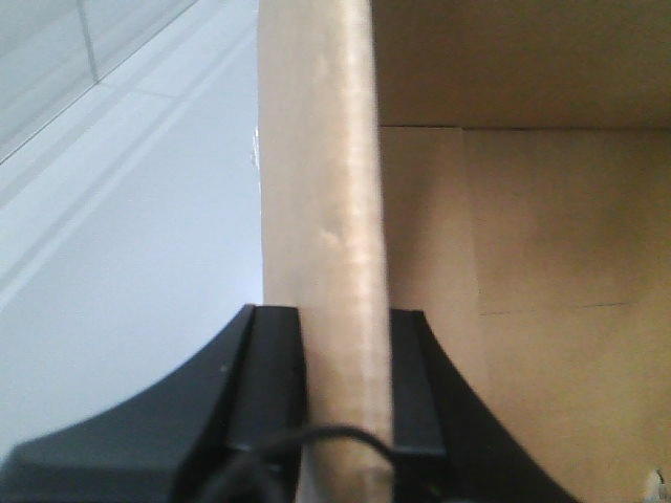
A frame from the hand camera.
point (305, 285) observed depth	11.3 centimetres
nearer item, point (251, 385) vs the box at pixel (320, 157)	point (251, 385)
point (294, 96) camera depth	13.0 centimetres
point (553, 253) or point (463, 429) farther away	point (553, 253)
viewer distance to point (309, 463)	10.1 centimetres
